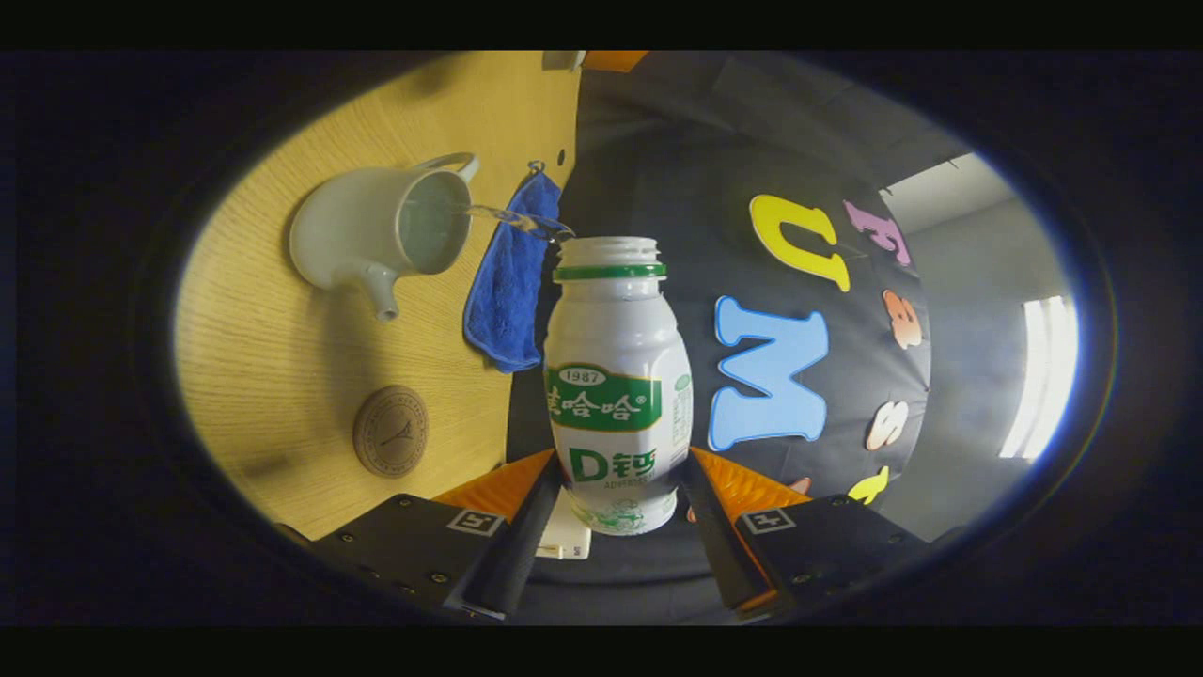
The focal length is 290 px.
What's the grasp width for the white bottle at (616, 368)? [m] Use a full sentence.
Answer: The white bottle at (616, 368) is approximately 0.053 m in width.
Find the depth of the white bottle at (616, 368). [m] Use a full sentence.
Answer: The white bottle at (616, 368) sits 0.088 m from the camera.
